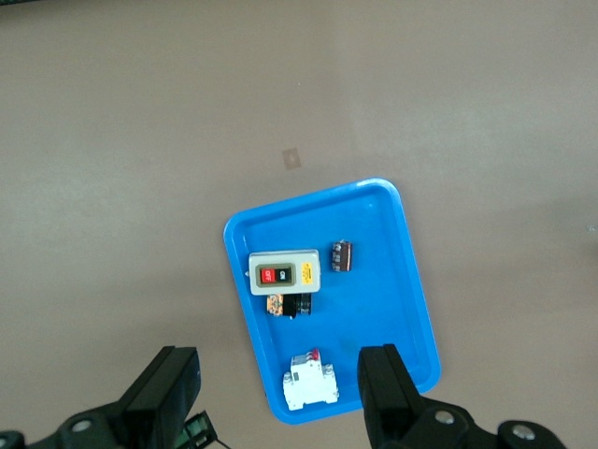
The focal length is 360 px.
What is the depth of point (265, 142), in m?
0.547
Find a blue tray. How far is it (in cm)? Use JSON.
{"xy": [370, 304], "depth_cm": 56.0}
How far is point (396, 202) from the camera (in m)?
0.522
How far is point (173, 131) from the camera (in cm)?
54.8
